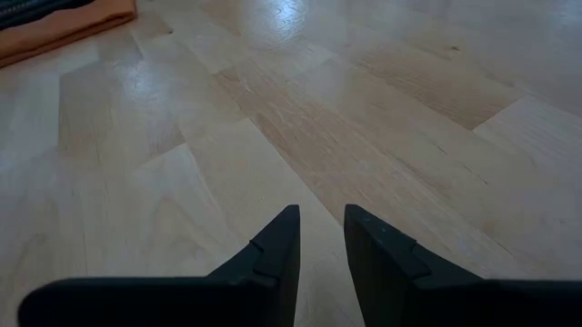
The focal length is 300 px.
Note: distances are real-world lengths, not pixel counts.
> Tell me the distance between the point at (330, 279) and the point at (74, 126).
Roughly 24 cm.
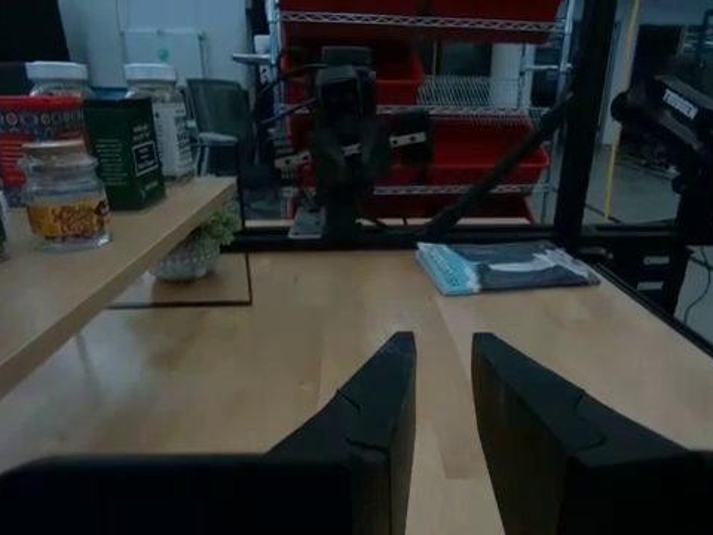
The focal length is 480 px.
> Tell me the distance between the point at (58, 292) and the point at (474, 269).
Roughly 50 cm.
